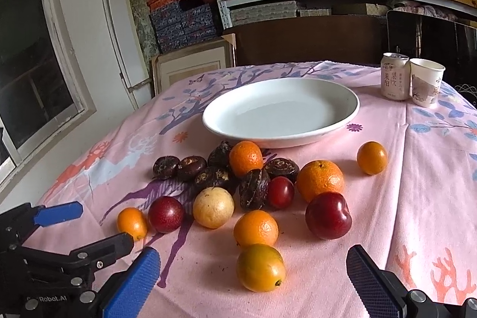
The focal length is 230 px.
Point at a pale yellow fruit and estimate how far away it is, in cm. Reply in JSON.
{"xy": [214, 204], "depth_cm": 21.7}
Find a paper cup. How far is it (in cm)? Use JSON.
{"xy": [427, 73], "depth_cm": 29.0}
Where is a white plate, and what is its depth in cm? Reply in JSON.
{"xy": [275, 113], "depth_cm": 39.0}
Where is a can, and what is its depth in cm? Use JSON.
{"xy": [394, 64], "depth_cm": 33.5}
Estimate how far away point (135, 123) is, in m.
0.496
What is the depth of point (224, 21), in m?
1.144
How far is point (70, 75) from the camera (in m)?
0.962
